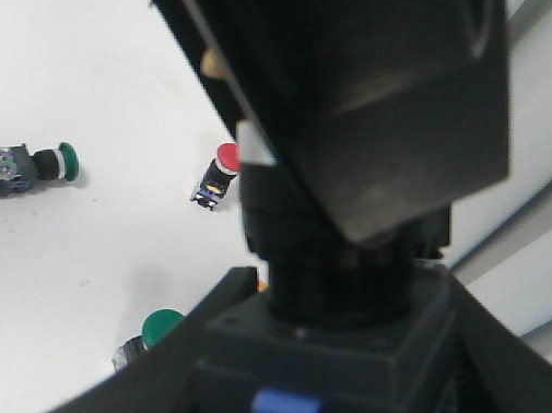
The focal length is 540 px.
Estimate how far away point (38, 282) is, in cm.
45.6
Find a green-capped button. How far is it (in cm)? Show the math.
Pixel: (161, 320)
Opposite edges: (143, 339), (172, 310)
Apparent size = √((172 - 143)² + (339 - 310)²) = 41 px
True size ≈ 3.0 cm
Depth = focal length × true size / apparent size = 540 × 3.0 / 41 = 39.5 cm
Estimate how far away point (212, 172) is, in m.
0.592
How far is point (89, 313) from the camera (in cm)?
46.6
